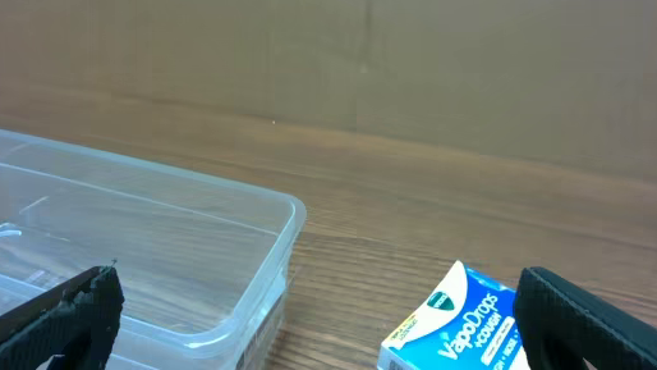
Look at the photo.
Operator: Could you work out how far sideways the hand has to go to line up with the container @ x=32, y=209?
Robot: Left: 26.0cm.
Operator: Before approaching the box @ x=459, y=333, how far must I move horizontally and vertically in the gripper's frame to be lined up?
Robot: Right: 9.8cm; down: 16.2cm.
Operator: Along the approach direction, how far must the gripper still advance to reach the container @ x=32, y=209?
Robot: Around 24.5cm.
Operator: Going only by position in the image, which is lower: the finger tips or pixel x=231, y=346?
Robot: Pixel x=231, y=346.
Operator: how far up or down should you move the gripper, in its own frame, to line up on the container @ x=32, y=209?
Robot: Down: 14.7cm.
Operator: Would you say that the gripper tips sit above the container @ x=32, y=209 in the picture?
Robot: No.
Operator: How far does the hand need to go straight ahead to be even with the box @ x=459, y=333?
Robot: Around 12.5cm.
